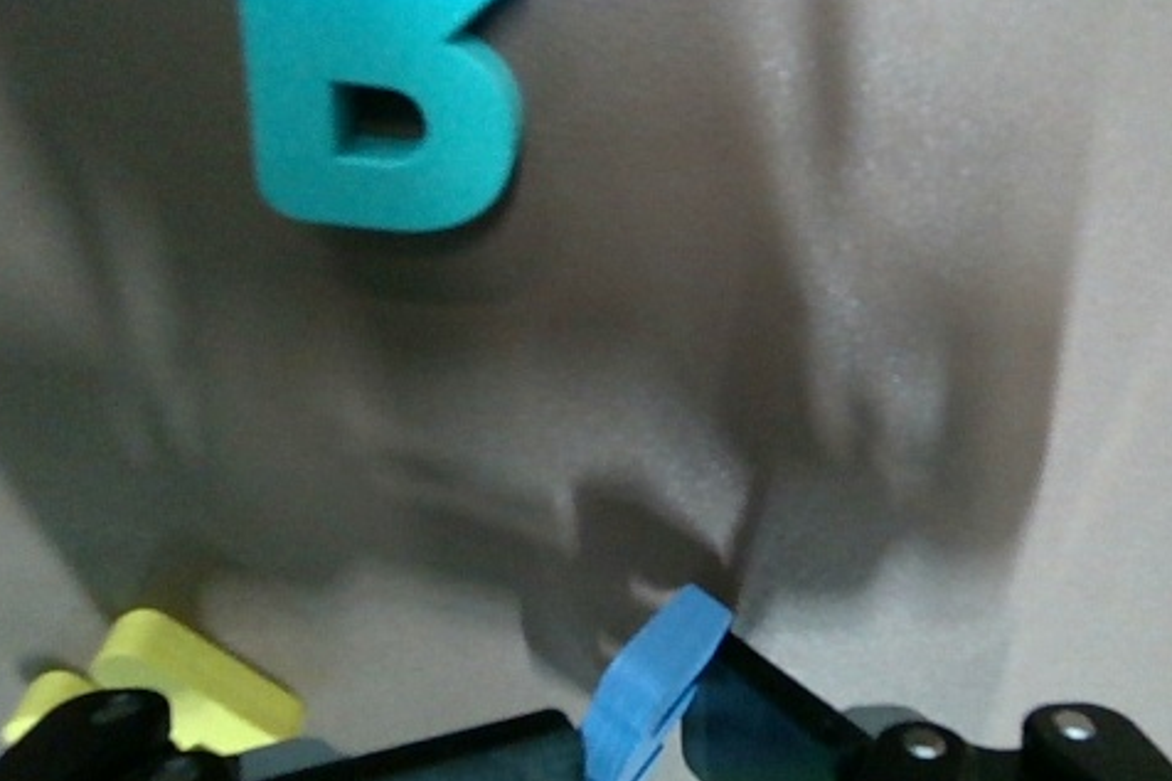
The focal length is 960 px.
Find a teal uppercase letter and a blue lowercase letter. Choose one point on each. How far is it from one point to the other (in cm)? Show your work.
Teal uppercase letter: pixel (377, 48), depth: about 9.1 cm
Blue lowercase letter: pixel (651, 696), depth: about 12.4 cm
Difference in the image plane: about 7.8 cm
Depth difference = 12.4 - 9.1 = 3.3 cm
Straight-line distance = sqrt(difference in the image plane^2 + depth difference^2) = sqrt(7.8^2 + 3.3^2) = 8.5 cm
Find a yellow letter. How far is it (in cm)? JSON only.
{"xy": [183, 681], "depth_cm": 13.2}
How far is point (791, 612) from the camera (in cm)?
14.3
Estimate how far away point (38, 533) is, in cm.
12.7
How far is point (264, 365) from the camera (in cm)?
11.6
